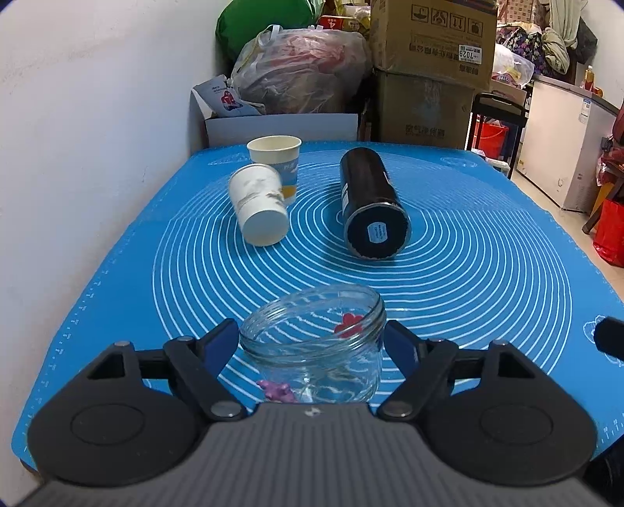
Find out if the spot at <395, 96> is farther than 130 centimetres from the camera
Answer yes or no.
no
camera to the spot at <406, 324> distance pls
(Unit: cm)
22.6 centimetres
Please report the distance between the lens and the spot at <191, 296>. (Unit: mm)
249 millimetres
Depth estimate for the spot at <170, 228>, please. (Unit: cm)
34.2 centimetres
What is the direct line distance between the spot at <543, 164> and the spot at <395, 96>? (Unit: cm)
169.4 centimetres
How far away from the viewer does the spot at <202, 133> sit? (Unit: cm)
63.5 centimetres
